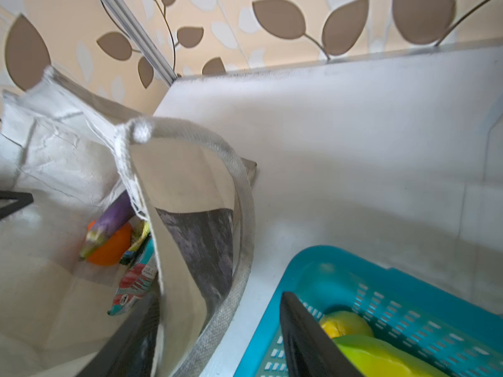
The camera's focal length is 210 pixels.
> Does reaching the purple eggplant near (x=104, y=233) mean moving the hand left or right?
left
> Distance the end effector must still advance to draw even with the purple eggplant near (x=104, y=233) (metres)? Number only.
0.148
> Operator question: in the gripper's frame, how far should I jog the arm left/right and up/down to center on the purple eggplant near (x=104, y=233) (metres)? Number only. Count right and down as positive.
(-0.141, 0.084)
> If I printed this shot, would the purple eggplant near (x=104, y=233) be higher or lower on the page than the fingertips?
higher
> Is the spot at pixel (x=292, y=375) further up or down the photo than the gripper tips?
down
